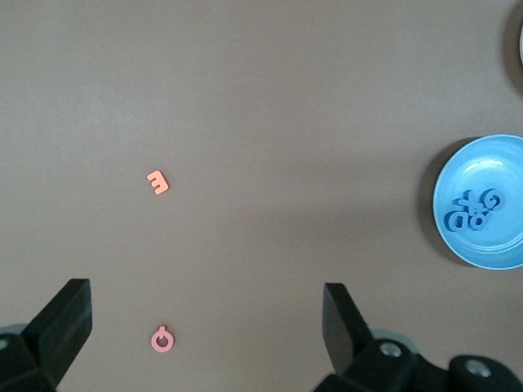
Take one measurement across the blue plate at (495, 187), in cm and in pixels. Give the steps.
Real size: about 19.9 cm
Edges: (494, 135), (494, 269)
Apparent size = 269 - 135 = 134 px
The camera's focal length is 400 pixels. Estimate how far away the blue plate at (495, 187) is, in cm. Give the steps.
Distance = focal length * real size / apparent size = 400 * 19.9 / 134 = 59.4 cm
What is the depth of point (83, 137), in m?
0.58
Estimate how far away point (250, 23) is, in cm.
58.5
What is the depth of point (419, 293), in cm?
60.0
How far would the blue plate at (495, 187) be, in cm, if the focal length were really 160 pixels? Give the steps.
Distance = focal length * real size / apparent size = 160 * 19.9 / 134 = 23.8 cm
